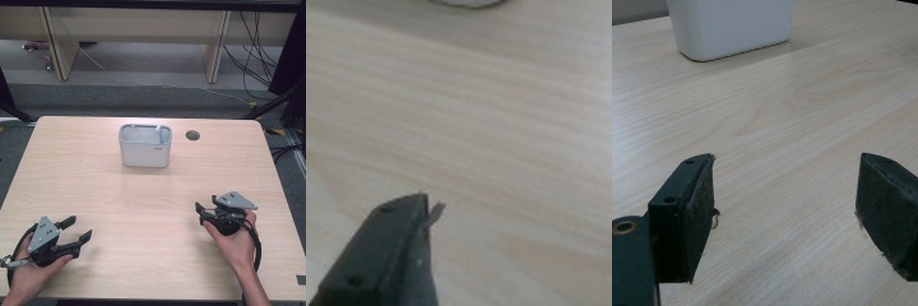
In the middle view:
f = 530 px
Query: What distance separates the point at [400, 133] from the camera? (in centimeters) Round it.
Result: 20
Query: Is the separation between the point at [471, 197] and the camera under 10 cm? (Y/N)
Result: N.
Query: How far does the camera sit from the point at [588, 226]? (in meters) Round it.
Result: 0.16
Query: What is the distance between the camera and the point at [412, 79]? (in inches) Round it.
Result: 9
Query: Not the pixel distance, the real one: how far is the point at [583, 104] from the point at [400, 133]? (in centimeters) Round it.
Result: 7
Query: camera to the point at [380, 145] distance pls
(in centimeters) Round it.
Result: 20
